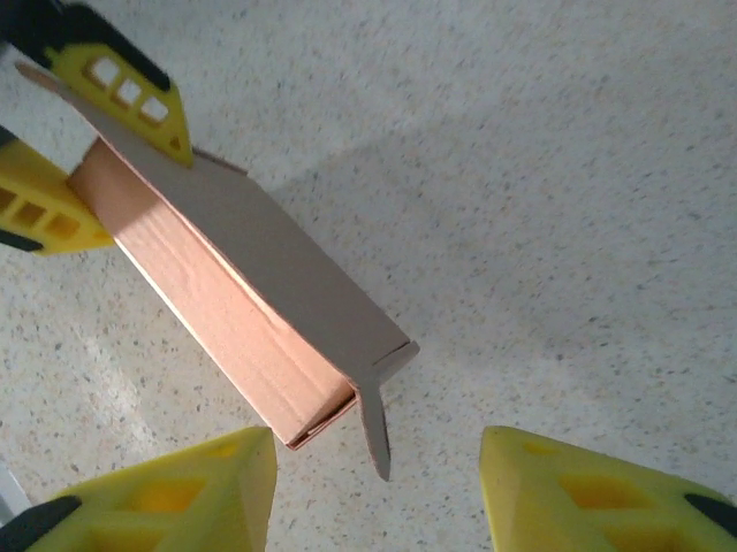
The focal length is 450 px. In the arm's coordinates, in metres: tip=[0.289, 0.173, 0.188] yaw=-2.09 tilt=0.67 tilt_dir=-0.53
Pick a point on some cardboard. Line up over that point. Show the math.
Cardboard: pixel (313, 373)
Going straight down, the gripper lands at: (374, 422)
Error right in the picture ≈ -0.021 m
Error up in the picture ≈ 0.016 m
Picture right, in the arm's axes = (cos(yaw), sin(yaw)) = (cos(-2.09), sin(-2.09)) = (-0.496, -0.868)
Picture up, in the arm's axes = (-sin(yaw), cos(yaw)) = (0.868, -0.496)
Move = error right × picture right + error up × picture up = -0.021 × (-0.496, -0.868) + 0.016 × (0.868, -0.496) = (0.024, 0.010) m
Goal = tip + move = (0.289, 0.173) + (0.024, 0.010) = (0.313, 0.183) m
Length of the move = √(0.024² + 0.010²) = 0.026 m
Lined up to begin with (within 0.02 m)? 0.026 ≥ 0.02, so no
